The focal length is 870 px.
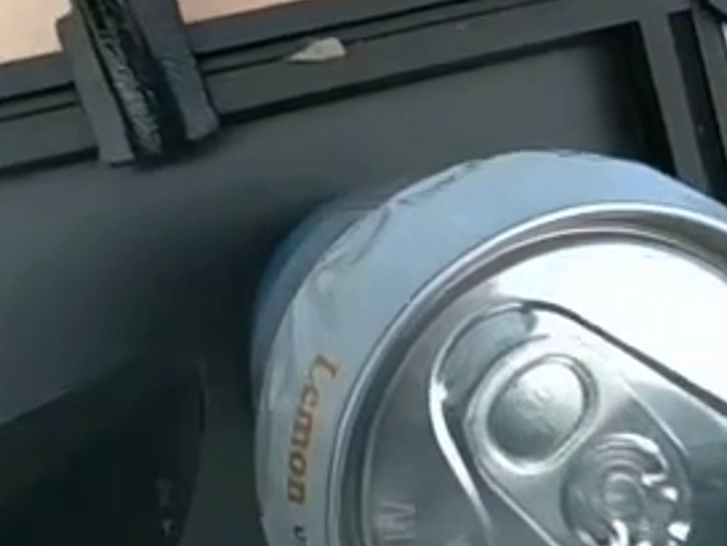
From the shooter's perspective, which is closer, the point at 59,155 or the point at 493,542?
the point at 493,542

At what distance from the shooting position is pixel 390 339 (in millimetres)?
78

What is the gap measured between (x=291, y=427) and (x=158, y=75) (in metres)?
0.096

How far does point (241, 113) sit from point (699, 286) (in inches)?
4.50

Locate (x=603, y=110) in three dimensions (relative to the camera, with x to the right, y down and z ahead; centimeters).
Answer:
(5.4, -3.6, 18.8)

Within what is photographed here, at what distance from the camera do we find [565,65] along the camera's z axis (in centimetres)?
18.6

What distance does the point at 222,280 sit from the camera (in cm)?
18.5

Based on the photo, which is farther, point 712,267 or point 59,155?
point 59,155

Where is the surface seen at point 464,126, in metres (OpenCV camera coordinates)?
(0.022, -0.031, 0.184)

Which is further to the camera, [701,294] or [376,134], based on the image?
[376,134]

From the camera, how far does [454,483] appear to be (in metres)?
0.081

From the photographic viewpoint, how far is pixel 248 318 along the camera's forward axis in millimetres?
186

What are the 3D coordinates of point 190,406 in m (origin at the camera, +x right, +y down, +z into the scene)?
(-0.021, 0.016, 0.107)

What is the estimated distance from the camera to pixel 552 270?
8.0 cm

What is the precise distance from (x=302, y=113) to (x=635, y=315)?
112 millimetres

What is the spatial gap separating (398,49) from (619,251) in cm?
10.5

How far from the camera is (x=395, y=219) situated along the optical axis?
0.296 ft

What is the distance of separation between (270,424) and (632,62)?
0.423ft

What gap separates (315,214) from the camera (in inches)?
6.93

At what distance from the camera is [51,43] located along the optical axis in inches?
6.87
